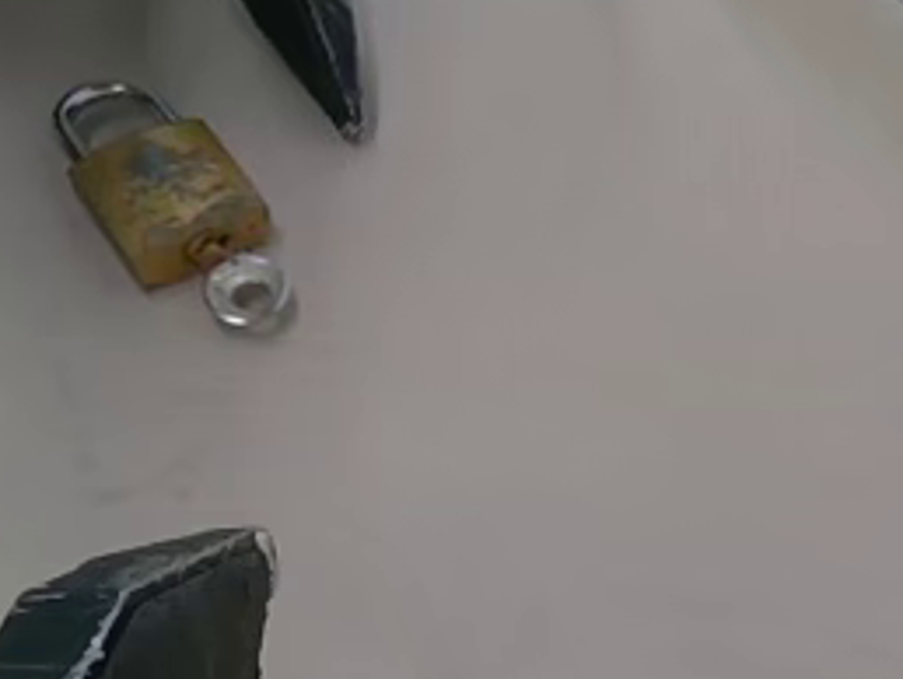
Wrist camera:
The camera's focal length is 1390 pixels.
To grasp the brass padlock, what opening width is needed? Report lengths in centimetres. Answer in JSON.
Answer: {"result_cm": 2.3}
Where along the depth axis is the brass padlock, counting from the camera? Report lengths in centimetres. Answer in JSON.
Answer: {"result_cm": 21.7}
